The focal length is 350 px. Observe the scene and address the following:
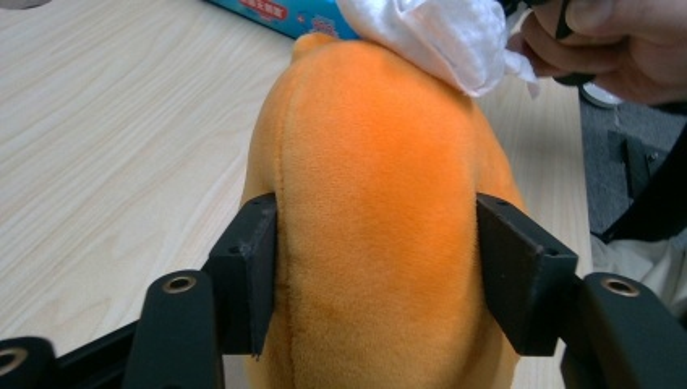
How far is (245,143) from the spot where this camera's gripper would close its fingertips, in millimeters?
155

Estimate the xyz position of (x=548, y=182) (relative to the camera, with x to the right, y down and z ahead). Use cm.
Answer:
(14.2, -0.9, 24.2)

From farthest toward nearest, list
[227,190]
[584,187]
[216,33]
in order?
[216,33] → [584,187] → [227,190]

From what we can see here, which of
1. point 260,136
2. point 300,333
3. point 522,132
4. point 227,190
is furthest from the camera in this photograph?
point 522,132

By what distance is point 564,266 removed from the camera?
69 millimetres

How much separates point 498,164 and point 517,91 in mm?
221

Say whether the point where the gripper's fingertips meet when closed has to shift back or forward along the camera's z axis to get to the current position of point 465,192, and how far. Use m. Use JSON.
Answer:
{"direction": "back", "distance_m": 0.020}

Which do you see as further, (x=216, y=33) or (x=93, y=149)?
(x=216, y=33)

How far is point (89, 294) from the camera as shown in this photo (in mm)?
173

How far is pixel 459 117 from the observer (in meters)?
0.102

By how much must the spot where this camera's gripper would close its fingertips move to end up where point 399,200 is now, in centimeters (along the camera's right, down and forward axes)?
(0.4, -0.6, -2.6)

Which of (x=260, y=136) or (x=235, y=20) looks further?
(x=235, y=20)

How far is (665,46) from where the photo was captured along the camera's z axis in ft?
0.523

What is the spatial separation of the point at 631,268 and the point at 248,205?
14.11 inches

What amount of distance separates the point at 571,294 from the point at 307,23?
11.50 inches

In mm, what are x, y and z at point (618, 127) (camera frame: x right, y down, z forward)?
(1018, -250, 1293)

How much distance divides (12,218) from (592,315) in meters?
0.265

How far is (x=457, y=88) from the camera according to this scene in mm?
109

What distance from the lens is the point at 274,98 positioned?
0.105 m

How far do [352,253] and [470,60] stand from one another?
2.48 inches

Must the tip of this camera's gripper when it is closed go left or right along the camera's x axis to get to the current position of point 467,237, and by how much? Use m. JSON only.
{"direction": "right", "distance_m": 0.022}

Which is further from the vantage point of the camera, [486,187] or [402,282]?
[486,187]

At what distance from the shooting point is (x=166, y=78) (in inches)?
10.86

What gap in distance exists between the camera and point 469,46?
0.315 ft

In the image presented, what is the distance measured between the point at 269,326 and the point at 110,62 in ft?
0.976

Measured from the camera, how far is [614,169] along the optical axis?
1.159 m

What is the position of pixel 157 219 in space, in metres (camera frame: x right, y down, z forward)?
(-0.106, 0.014, 0.201)
